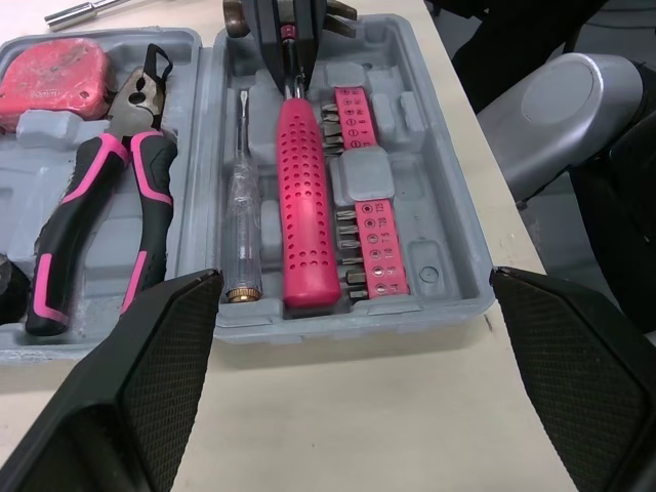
The picture puts the open grey plastic tool case near 441,256 at a depth of seven inches.
The picture puts the pink-handled pliers near 150,154 at a depth of eight inches.
The picture puts the spot at pixel 302,47 at a depth of eight inches.
The picture puts the spot at pixel 412,408 at a depth of six inches.
The picture puts the spot at pixel 68,181 at a depth of eight inches.
The picture puts the spot at pixel 196,287 at a depth of three inches.
